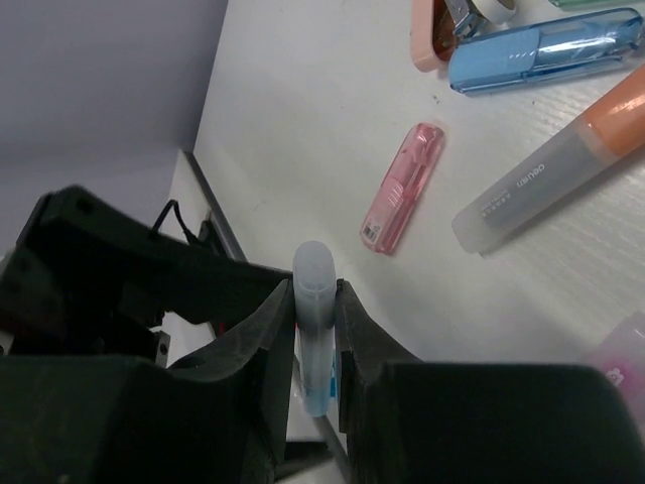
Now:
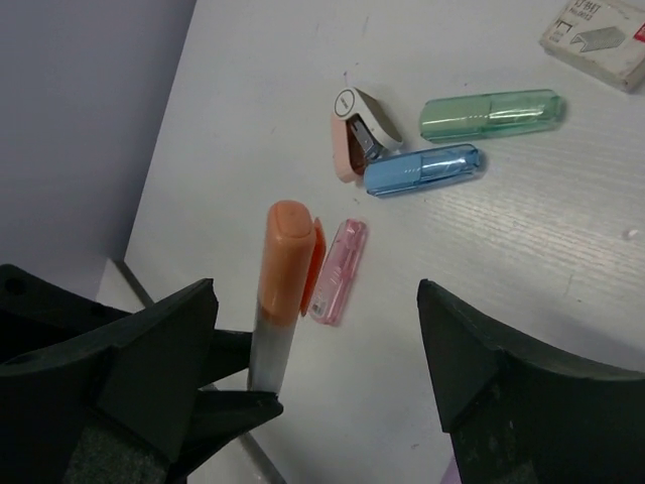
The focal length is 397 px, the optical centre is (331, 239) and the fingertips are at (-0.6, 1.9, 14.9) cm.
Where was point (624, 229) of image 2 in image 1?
out of view
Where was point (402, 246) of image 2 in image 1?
[488, 166]
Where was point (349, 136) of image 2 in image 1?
[436, 2]
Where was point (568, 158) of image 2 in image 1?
out of view
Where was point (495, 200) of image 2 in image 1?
out of view
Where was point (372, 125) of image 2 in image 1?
out of view
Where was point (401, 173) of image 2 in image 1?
[504, 60]
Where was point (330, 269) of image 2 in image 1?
[389, 187]
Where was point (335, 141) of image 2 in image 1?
[415, 9]
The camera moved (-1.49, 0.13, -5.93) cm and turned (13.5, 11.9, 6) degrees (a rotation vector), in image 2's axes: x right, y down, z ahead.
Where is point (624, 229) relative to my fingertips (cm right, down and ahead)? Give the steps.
Match in image 1: out of view, so can't triangulate
Estimated depth ~ 19.1 cm
Right of the camera ~ 14.3 cm
Down from the camera ~ -0.5 cm
Offset = (right, down, depth) - fingertips = (14.3, -0.5, 19.1) - (-0.6, 1.9, 14.9) = (14.9, -2.4, 4.2) cm
Between the fingers? no
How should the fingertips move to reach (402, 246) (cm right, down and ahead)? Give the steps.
Match in image 1: (488, 166)
Lens distortion: small
Without the rotation = (488, 166) rotated by (-13.5, -11.9, -6) degrees = (394, 251)
Shift in x = 394 - 402 = -8 px, too small to triangulate
Estimated depth ~ 27.8 cm
Right of the camera = (x - centre x) * depth / focal length = (402 - 331) * 27.8 / 397 = 5.0 cm
Down from the camera = (y - centre y) * depth / focal length = (246 - 239) * 27.8 / 397 = 0.5 cm
Offset = (right, down, depth) - fingertips = (5.0, 0.5, 27.8) - (-0.6, 1.9, 14.9) = (5.6, -1.4, 12.9) cm
Between the fingers? no
